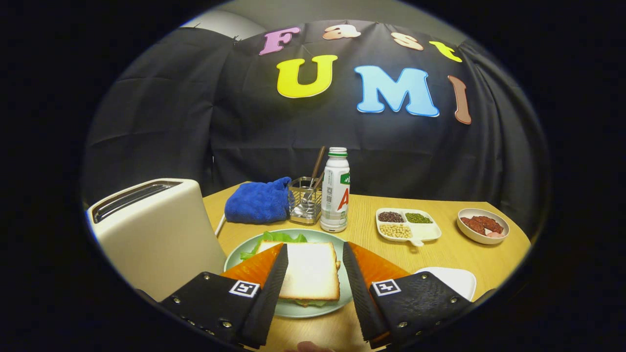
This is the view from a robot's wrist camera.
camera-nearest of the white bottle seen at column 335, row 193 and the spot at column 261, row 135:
white bottle seen at column 335, row 193
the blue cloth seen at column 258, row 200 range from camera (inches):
14
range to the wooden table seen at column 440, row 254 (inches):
8
